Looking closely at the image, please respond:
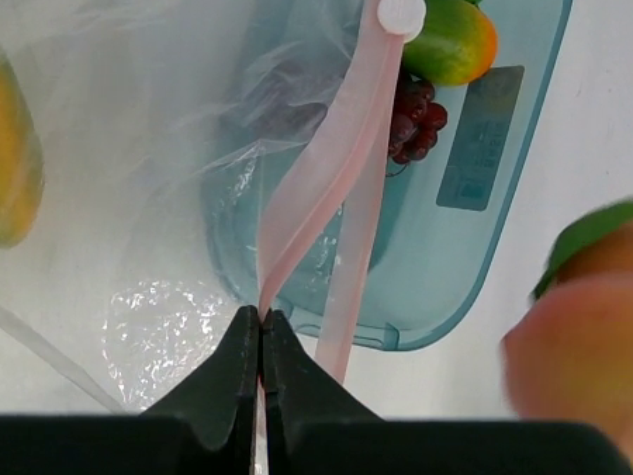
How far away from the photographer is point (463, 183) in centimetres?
47.2

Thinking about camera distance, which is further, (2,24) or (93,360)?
(93,360)

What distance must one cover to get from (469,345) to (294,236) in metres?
0.477

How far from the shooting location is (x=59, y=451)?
0.032m

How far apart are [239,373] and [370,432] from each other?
0.065 metres

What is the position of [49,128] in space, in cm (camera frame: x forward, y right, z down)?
(32.0, -16.1, -6.6)

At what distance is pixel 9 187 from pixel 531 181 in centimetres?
50.5

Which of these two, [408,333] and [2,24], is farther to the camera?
[408,333]

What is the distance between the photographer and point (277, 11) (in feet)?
1.275

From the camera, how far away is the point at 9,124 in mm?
291

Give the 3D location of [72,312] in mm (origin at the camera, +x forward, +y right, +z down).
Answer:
(340, -157, 49)

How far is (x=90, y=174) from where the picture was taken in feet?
1.108

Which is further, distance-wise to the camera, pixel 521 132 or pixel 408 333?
pixel 521 132

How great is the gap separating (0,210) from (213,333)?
0.165 metres

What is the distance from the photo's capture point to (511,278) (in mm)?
609

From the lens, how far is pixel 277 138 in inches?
15.20

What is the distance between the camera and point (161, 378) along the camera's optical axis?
375 mm

